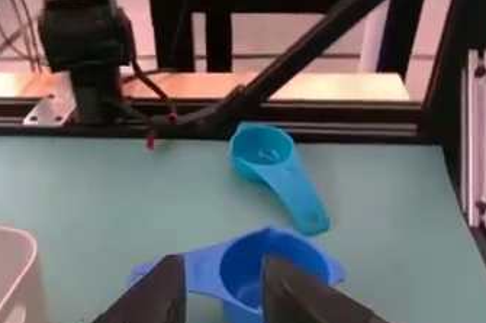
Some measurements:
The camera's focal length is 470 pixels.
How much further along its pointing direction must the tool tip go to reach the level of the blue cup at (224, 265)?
18.4cm
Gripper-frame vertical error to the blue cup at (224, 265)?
9.8cm down
